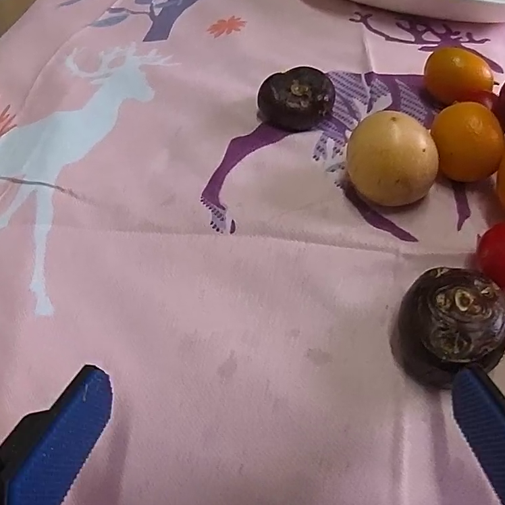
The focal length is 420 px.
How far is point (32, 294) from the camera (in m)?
0.159
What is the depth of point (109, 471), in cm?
11.8
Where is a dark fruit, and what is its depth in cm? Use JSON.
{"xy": [296, 100], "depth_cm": 20.0}
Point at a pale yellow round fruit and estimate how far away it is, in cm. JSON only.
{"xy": [393, 161], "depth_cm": 15.6}
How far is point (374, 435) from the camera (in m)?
0.122
